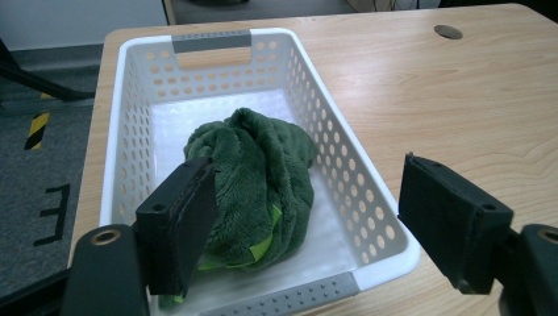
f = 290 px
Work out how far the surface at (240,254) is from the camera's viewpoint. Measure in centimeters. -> about 16.0 cm
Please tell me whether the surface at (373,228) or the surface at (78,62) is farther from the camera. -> the surface at (78,62)
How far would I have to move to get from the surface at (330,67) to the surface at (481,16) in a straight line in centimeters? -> about 37.1 cm
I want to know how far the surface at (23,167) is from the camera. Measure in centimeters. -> about 95.0 cm
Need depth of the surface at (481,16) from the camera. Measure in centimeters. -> about 53.9 cm
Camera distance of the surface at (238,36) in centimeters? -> about 29.3 cm
